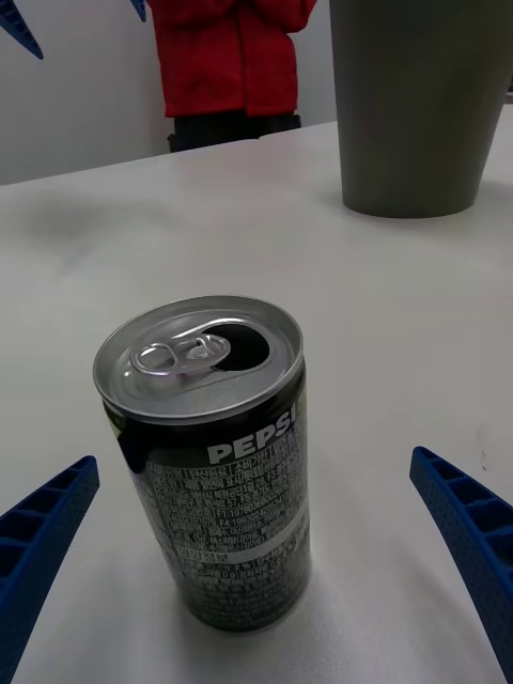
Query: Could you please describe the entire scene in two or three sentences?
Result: A black Pepsi can with a silver top and an open tab stands upright on a white surface, with blue ribbed gripper fingers visible on either side of it. Behind it to the right is a dark grey, tapered container. In the background, a person wearing a red jacket and dark clothing below it stands near a pale wall.
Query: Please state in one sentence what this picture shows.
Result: An opened black Pepsi can stands on a white surface between blue gripper fingers, with a dark grey container and a person in a red jacket in the background.
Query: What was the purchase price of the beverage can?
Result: The price cannot be determined from the photo.
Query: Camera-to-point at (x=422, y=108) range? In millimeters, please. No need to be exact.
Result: 394 millimetres
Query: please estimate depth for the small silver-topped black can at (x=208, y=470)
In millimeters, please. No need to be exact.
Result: 92 millimetres
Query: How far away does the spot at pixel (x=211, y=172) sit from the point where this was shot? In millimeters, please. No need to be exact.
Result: 735 millimetres
